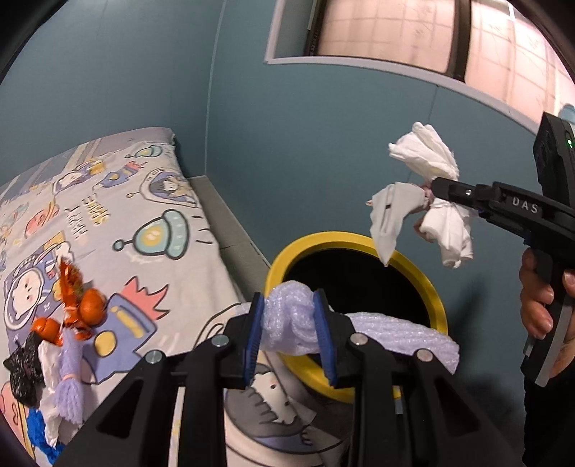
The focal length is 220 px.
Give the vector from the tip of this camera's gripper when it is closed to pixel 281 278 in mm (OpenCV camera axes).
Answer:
(-8, 9, 147)

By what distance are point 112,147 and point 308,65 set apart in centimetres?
99.4

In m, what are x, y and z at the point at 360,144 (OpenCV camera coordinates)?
(0.172, -0.238, 0.467)

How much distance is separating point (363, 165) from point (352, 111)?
0.456ft

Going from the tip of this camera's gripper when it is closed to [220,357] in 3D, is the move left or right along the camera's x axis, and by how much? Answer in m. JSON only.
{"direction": "left", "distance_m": 0.024}

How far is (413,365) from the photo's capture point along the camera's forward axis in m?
0.060

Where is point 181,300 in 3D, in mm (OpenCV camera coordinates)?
(-157, 83, 292)

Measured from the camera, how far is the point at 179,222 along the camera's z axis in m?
0.432

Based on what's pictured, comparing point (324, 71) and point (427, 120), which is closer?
point (427, 120)

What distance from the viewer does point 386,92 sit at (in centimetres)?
35.8

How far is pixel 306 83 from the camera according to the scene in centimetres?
53.6

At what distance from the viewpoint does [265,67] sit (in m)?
0.665

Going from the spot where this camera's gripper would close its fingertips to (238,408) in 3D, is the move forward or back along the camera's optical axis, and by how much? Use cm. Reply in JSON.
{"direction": "forward", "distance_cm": 6.4}

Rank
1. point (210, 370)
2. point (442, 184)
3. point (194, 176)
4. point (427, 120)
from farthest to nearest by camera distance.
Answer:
point (194, 176), point (427, 120), point (442, 184), point (210, 370)

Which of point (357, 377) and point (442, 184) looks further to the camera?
point (442, 184)

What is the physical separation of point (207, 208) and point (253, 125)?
657 mm

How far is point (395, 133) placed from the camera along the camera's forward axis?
38.3 cm

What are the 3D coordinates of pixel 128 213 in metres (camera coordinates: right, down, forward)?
(-0.375, -0.073, 0.418)

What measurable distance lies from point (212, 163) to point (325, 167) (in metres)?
1.140

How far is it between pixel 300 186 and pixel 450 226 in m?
0.598

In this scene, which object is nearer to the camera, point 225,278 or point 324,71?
point 225,278

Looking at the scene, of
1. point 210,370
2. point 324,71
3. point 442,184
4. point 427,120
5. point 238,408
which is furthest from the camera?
point 324,71

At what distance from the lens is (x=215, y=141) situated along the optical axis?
4.281 feet

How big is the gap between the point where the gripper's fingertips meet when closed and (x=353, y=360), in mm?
67

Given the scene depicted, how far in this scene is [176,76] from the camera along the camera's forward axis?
3.326ft

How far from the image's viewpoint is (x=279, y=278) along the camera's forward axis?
0.276 meters

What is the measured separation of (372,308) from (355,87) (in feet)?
1.645
